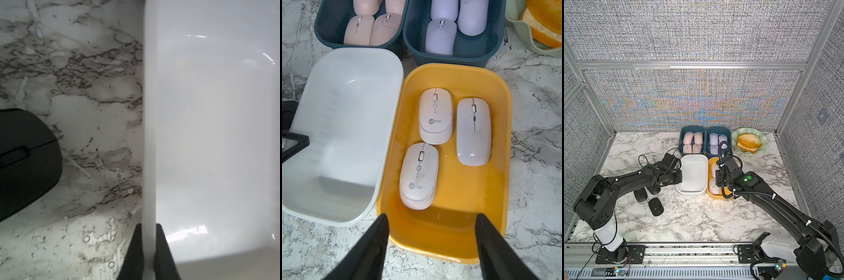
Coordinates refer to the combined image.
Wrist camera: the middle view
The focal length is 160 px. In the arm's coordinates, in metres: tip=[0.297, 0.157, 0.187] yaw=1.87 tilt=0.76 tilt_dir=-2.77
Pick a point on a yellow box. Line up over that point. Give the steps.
Yellow box: at (503, 169)
Spot straight below the gripper: (440, 202)
Offset right in the image ~ 0.082 m
Offset up in the image ~ 0.043 m
Image right, in the arm's axes = (cos(yaw), sin(yaw)) = (cos(1.87), sin(1.87)) = (-0.295, 0.956)
Image up, in the arm's axes = (-sin(yaw), cos(yaw)) = (-0.956, -0.295)
Move = offset right * image right + offset up * image up = 0.082 * (-0.295, 0.956) + 0.043 * (-0.956, -0.295) = (-0.065, 0.066) m
New position = tip + move = (0.297, 0.157) + (-0.065, 0.066) = (0.232, 0.223) m
Distance to move = sqrt((-0.065)**2 + 0.066**2) = 0.093 m
Lined up before moving (within 0.02 m)? 0.093 >= 0.02, so no
